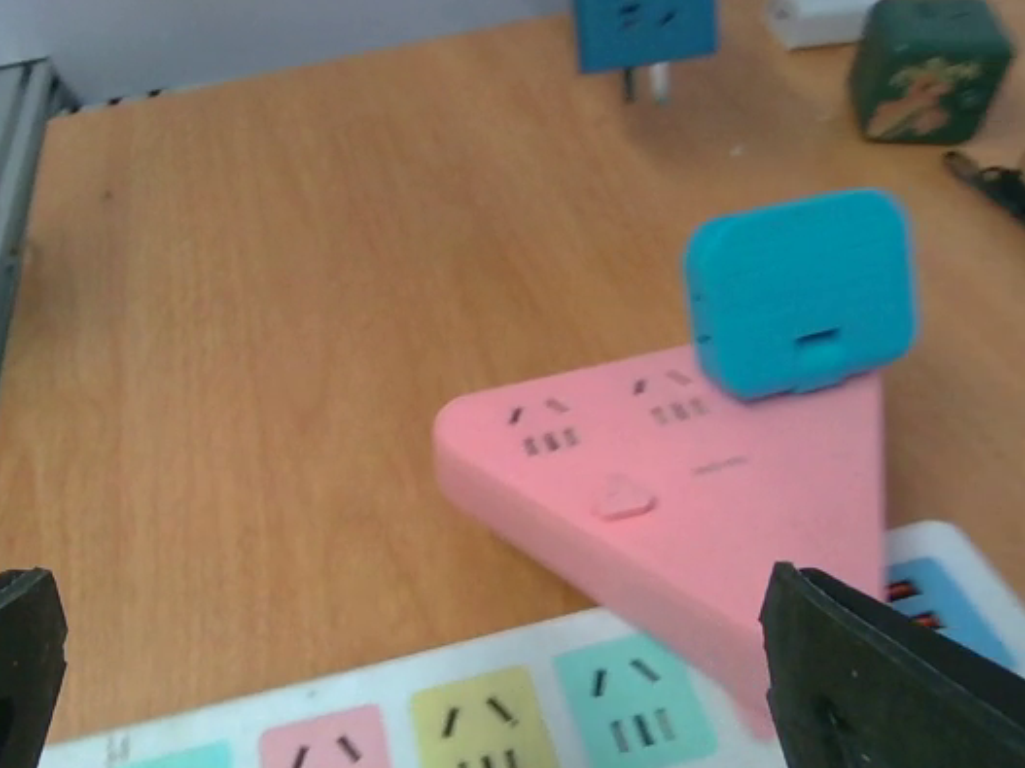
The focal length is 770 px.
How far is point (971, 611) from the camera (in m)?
0.21
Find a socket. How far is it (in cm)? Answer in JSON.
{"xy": [481, 733], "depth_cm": 20.2}
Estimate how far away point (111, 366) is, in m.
0.35
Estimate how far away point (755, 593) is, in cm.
19.0
